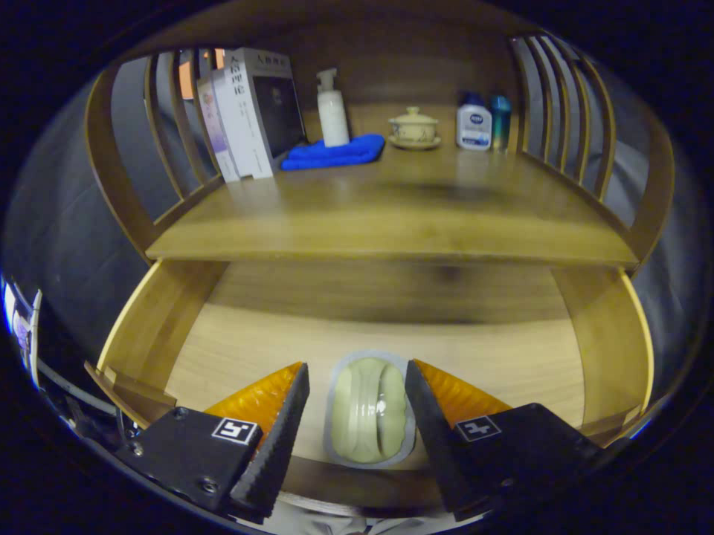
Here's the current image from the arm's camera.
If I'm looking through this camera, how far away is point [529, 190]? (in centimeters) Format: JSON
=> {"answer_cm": 21}
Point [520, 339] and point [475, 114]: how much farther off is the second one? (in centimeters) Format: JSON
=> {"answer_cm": 8}
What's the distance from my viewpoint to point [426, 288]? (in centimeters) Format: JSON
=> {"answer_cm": 27}
